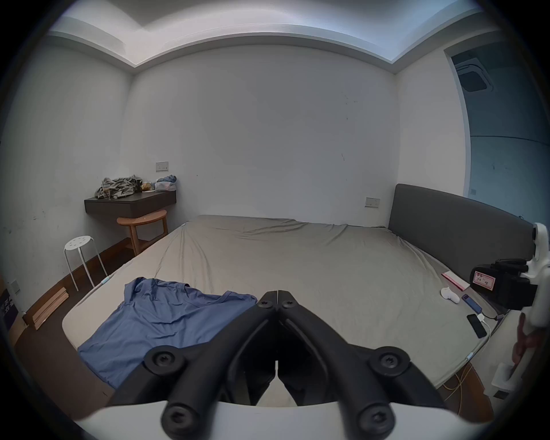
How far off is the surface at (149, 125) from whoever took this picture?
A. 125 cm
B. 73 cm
A.
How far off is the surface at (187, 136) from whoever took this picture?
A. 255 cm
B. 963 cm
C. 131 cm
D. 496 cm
C.
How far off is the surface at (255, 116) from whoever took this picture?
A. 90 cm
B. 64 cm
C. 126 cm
C.
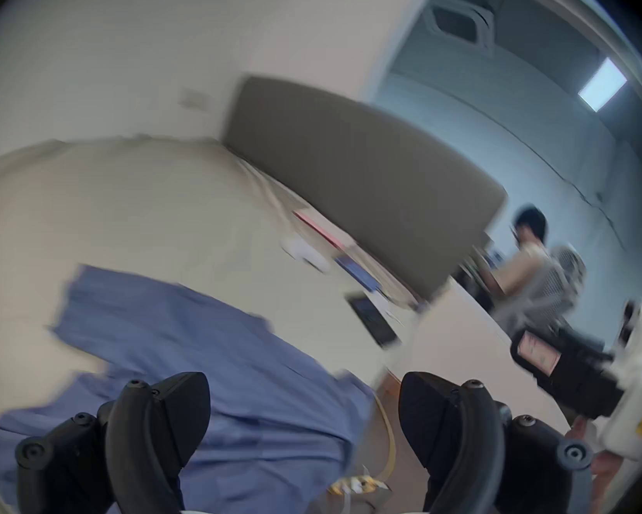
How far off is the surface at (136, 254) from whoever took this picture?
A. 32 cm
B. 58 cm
A.
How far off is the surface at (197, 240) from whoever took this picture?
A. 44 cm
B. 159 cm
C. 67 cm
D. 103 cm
A.
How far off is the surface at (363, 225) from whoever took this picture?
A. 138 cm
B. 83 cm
B.
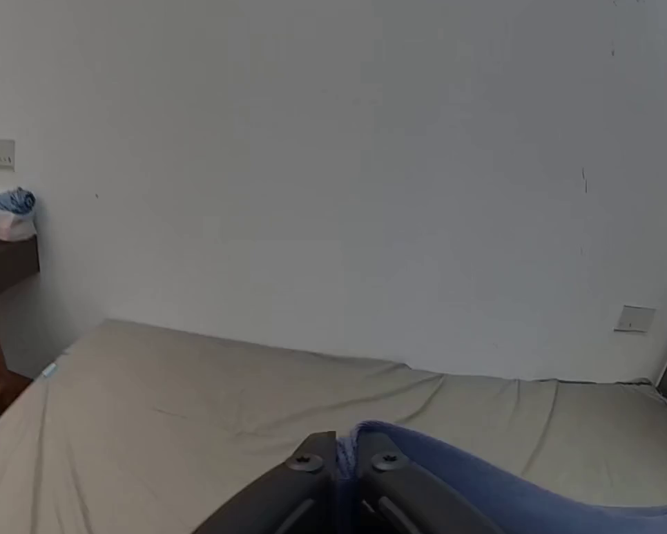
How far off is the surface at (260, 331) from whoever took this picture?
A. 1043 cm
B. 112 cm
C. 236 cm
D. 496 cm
B.
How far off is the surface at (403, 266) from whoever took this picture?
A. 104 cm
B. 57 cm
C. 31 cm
A.
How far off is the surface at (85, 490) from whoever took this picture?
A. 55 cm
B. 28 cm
A.
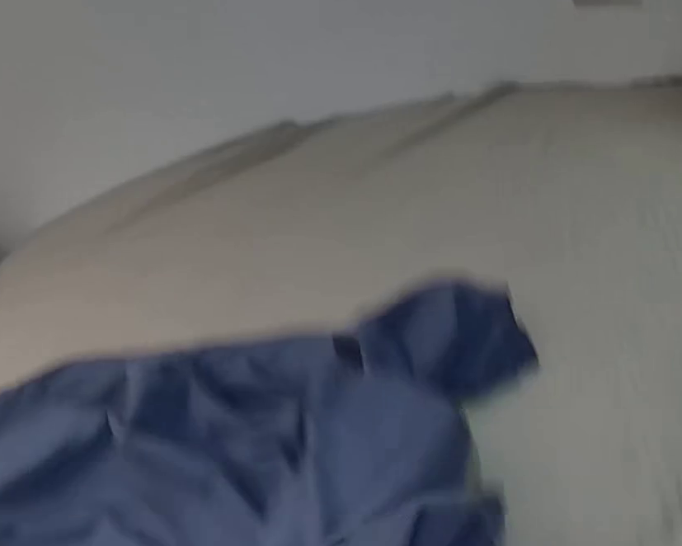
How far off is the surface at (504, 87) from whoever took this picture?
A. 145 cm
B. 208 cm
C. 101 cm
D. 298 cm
C.
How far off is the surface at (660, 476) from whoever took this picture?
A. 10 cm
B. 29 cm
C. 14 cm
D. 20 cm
D.
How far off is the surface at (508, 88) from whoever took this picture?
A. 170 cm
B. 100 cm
B.
